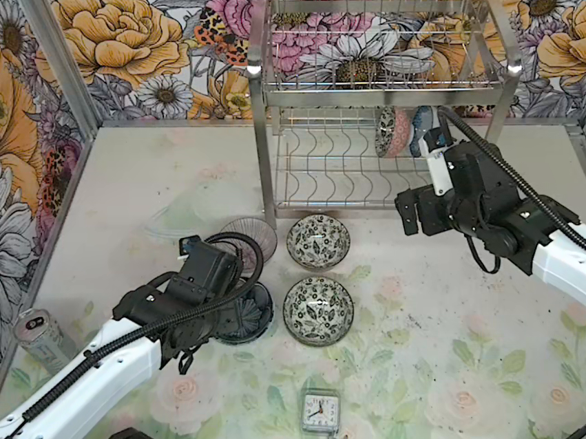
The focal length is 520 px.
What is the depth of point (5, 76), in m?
0.929
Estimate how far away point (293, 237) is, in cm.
98.4
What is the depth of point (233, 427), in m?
0.811
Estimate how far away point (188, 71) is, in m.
1.154
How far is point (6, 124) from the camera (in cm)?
93.2
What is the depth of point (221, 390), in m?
0.846
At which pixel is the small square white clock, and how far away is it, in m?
(321, 405), 0.814 m
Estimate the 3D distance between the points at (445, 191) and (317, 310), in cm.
32.8
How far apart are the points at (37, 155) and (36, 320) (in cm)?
38.9
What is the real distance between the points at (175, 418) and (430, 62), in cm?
84.5
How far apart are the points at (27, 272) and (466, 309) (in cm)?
82.8
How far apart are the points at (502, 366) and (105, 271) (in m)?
0.727
